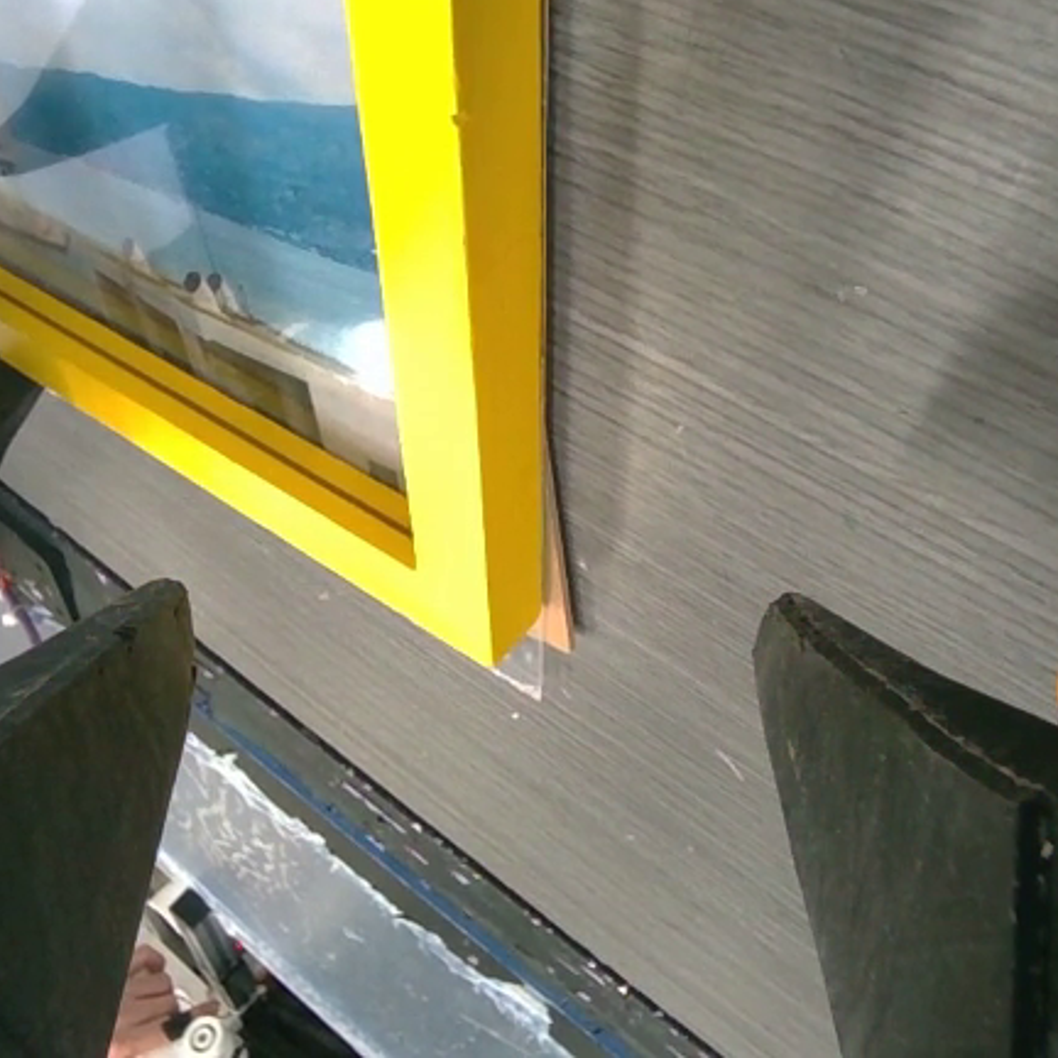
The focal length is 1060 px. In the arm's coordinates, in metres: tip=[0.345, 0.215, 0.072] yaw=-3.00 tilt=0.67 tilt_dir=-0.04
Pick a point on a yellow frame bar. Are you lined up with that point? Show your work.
Yellow frame bar: at (439, 544)
Going straight down, the gripper lands at: (698, 391)
Offset right in the image ≈ -0.041 m
Offset up in the image ≈ -0.046 m
Image right, in the arm's axes = (cos(yaw), sin(yaw)) = (cos(-3.00), sin(-3.00)) = (-0.990, -0.141)
Image up, in the arm's axes = (-sin(yaw), cos(yaw)) = (0.141, -0.990)
Move = offset right × image right + offset up × image up = -0.041 × (-0.990, -0.141) + (-0.046) × (0.141, -0.990) = (0.034, 0.051) m
New position = tip + move = (0.345, 0.215) + (0.034, 0.051) = (0.379, 0.266) m
Length of the move = √(0.034² + 0.051²) = 0.061 m
Lined up (within 0.02 m)? 0.061 ≥ 0.02, so no
